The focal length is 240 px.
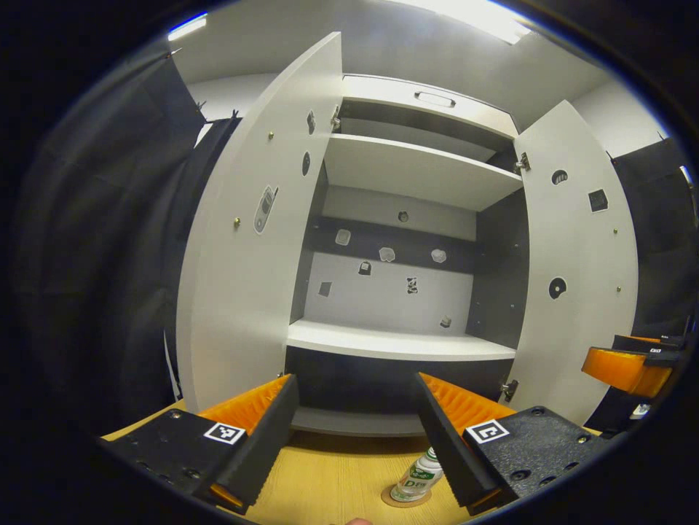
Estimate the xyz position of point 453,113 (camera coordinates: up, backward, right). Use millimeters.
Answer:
(422, -422, 253)

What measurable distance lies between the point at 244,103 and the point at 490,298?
1.633 m

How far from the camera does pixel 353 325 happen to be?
0.610m

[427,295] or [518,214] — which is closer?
[518,214]

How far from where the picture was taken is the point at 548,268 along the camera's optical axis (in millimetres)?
317

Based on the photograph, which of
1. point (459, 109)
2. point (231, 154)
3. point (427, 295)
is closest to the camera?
point (231, 154)

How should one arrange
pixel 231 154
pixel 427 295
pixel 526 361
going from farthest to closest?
pixel 427 295 → pixel 526 361 → pixel 231 154

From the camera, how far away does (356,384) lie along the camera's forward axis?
526 mm

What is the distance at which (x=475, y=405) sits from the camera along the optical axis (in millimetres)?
88

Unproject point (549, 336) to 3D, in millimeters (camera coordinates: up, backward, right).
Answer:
(-145, -273, 348)

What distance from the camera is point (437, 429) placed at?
0.079 m

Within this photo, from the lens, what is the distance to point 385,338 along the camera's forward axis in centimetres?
46.9

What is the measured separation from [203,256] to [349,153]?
1.569 feet

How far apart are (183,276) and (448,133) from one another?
0.680 meters

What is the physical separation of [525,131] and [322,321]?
784 mm

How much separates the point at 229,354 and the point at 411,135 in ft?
2.287

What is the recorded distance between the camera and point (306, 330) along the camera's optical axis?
0.443 meters

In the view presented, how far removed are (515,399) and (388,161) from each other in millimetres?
658

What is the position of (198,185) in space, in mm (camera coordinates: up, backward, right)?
(380, -806, -658)

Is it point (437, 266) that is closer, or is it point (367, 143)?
point (367, 143)

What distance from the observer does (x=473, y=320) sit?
1.912 feet

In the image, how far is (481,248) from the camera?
609mm

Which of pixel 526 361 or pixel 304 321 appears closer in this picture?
pixel 526 361
